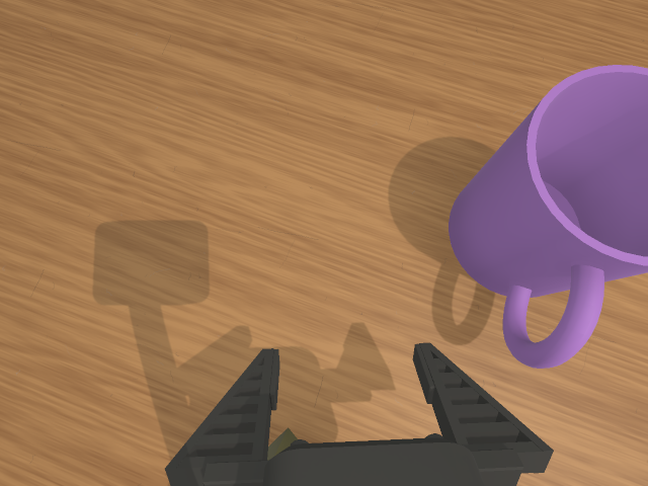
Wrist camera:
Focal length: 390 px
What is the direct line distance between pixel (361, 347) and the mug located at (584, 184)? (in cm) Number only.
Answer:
14.4
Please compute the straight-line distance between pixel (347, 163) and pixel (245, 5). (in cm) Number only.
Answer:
13.3
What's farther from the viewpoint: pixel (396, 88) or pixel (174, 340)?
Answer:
pixel (396, 88)
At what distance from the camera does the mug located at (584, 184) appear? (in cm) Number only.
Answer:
20.3
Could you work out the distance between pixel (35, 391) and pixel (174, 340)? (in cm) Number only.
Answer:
7.4
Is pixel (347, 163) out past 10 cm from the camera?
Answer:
Yes.
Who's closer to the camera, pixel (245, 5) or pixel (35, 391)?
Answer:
pixel (35, 391)
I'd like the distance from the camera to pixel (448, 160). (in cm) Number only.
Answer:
23.1
